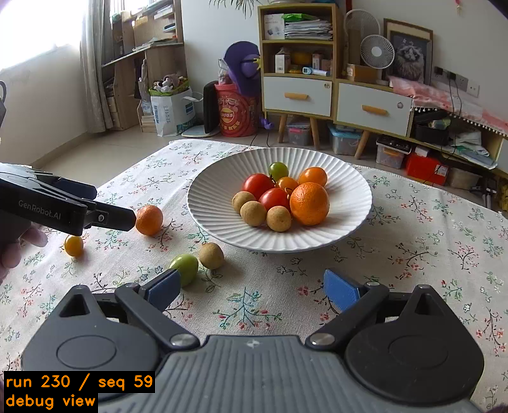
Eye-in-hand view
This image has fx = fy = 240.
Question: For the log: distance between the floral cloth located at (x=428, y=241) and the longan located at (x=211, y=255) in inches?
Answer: 10.2

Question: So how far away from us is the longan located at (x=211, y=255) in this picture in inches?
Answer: 8.5

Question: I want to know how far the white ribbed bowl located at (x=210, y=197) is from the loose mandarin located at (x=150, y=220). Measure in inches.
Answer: 3.0

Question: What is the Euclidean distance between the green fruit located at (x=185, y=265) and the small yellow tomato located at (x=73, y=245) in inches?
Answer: 6.6

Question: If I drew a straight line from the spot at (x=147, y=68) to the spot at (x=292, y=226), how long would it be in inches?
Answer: 67.4

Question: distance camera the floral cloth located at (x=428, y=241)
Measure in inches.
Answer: 9.2

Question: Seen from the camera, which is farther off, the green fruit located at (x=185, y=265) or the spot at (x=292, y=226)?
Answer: spot at (x=292, y=226)

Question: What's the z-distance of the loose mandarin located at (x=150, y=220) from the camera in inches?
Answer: 10.1

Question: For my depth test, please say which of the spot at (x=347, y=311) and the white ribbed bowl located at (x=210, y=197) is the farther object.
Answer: white ribbed bowl located at (x=210, y=197)

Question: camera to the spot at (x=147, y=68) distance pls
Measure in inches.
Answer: 52.4

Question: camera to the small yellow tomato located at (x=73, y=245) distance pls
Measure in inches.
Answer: 9.2

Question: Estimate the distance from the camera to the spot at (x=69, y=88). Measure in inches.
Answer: 57.6

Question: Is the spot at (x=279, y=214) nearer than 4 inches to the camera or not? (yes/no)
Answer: no

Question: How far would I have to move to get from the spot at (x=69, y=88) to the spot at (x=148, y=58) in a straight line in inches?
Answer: 39.0

